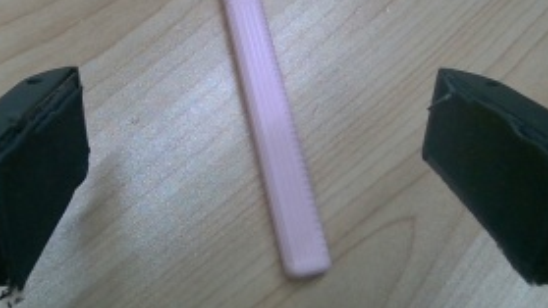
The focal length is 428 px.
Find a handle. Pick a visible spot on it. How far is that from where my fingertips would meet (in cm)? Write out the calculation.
Where the fingertips would meet: at (248, 77), depth ≈ 10.8 cm
Handle: at (266, 118), depth ≈ 13.2 cm
Ahead = object depth − fingertip depth = 13.2 − 10.8 = 2.4 cm
Right of the fingertips ≈ 0.6 cm
Down from the fingertips ≈ 1.2 cm
Total distance = √(ahead² + right² + down²) = √(2.4² + 0.6² + 1.2²) = 2.7 cm
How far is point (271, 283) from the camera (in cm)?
11.5
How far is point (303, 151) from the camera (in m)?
0.131
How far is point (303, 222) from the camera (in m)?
0.117
